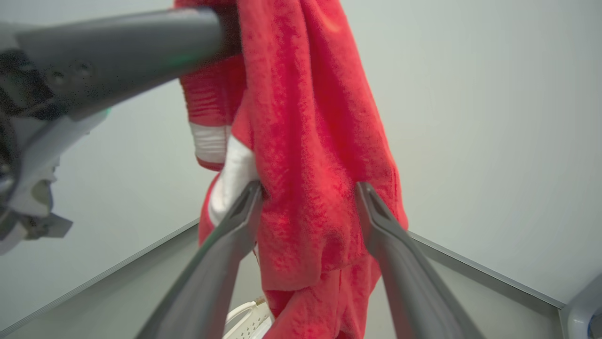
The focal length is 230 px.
> Answer this for the image: the point at (216, 70) closer to the camera than the point at (413, 78)?
yes
> Looking at this photo, what's the depth of the point at (190, 66)? Round it.
I'd say 0.08 m.
> what depth is the point at (328, 162) at
Round it.
Close to 0.11 m.
> whether the point at (302, 47) is farther from the viewer than the point at (110, 174)
no
> What's the z-distance of the point at (265, 190) from the camera? Round it.
Roughly 0.10 m.
> Tell me how far it is between the point at (413, 78) and the point at (216, 70). Round it.
Looks like 0.56 m.
